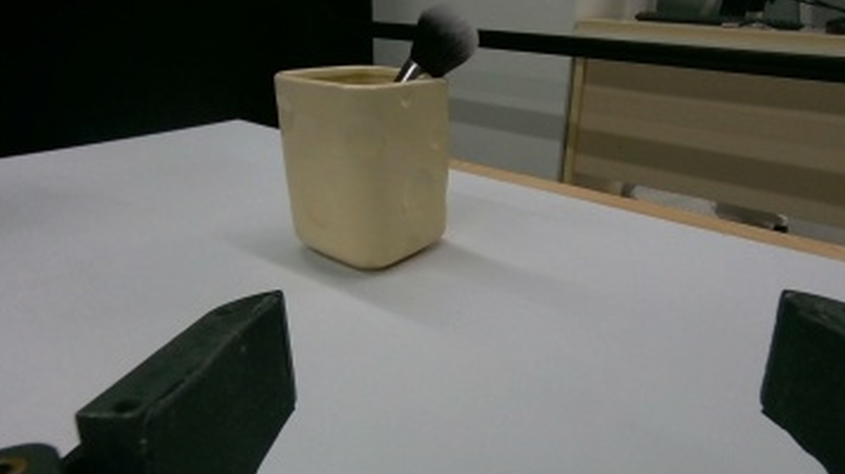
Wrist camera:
Prompt: How wide is the cream square cup, so I know how far to open the claw?
Response: In reality, the cream square cup is 0.096 m wide.

